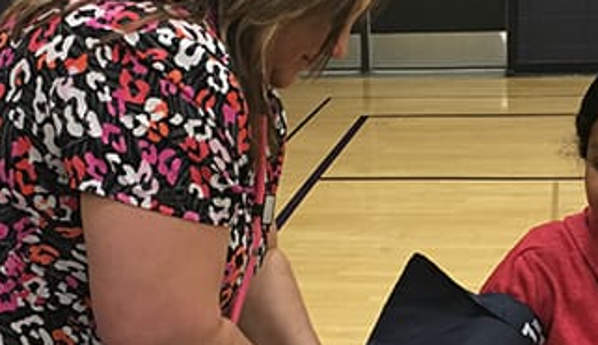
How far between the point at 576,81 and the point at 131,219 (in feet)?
24.2

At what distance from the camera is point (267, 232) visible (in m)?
1.42

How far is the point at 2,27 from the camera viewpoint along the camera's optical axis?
1.24 meters

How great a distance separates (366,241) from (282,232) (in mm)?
379

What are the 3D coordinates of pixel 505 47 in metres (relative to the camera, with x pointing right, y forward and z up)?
(1.43, 8.53, 0.86)

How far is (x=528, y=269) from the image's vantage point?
1.54 m

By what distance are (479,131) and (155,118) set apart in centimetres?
573

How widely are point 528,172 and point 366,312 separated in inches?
82.0

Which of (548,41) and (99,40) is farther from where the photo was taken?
(548,41)

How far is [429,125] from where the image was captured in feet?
22.7

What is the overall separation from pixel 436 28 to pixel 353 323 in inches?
202

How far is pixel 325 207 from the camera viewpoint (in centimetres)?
520

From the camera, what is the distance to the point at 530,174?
223 inches

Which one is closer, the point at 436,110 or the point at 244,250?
the point at 244,250

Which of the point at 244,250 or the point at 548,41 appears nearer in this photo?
the point at 244,250

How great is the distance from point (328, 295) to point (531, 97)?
3.96 meters

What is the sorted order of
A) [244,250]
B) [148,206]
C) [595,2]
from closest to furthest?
1. [148,206]
2. [244,250]
3. [595,2]

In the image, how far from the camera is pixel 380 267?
14.2 feet

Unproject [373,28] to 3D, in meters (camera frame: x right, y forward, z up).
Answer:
(0.53, 8.73, 1.01)

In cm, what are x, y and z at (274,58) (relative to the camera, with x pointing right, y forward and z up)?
(-2, 124, 11)

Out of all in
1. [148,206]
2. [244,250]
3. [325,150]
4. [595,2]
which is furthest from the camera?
[595,2]

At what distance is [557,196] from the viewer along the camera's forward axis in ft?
17.1

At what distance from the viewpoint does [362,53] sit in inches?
347
